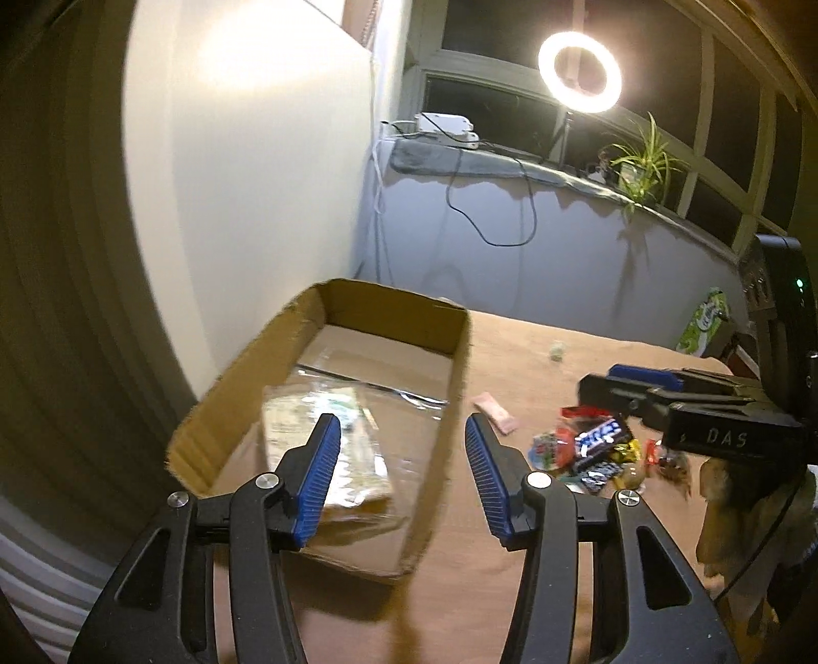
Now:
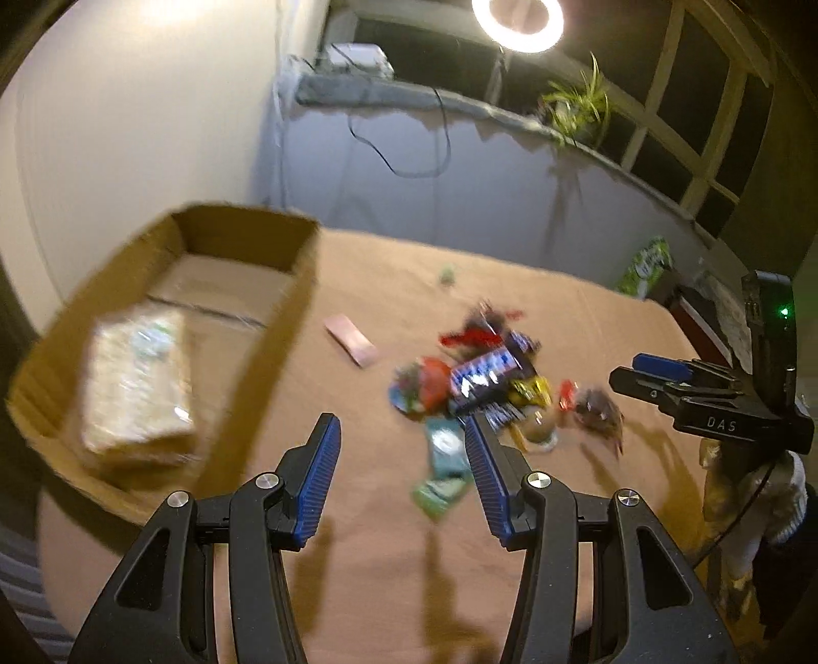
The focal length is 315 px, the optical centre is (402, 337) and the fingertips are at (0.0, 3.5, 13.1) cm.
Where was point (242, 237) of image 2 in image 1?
[388, 315]
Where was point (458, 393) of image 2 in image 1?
[579, 455]
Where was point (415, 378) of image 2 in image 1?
[550, 445]
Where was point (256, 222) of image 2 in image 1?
[401, 301]
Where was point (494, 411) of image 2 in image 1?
[604, 468]
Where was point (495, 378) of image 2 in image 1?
[605, 442]
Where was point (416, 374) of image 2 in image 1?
[551, 441]
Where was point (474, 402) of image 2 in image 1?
[589, 461]
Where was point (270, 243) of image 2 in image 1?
[416, 322]
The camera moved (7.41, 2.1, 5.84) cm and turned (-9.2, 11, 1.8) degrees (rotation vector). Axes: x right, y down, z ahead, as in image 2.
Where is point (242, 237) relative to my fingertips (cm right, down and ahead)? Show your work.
In image 1: (388, 315)
Lens distortion: too large to triangulate
Depth ≈ 26.7 cm
Right of the camera ≈ -15.7 cm
Down from the camera ≈ -9.8 cm
From the fingertips = (right, down, depth) - fingertips = (-15.7, -9.8, 26.7) - (0.0, 3.5, 13.1) = (-15.7, -13.3, 13.6) cm
Between the fingers? no
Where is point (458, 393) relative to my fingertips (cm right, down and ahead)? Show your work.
In image 1: (579, 455)
Lens distortion: too large to triangulate
Depth ≈ 21.6 cm
Right of the camera = (x - centre x) * depth / focal length = (458 - 402) * 21.6 / 315 = 3.8 cm
Down from the camera = (y - centre y) * depth / focal length = (393 - 337) * 21.6 / 315 = 3.8 cm
From the fingertips = (right, down, depth) - fingertips = (3.8, 3.8, 21.6) - (0.0, 3.5, 13.1) = (3.8, 0.3, 8.5) cm
Between the fingers? no
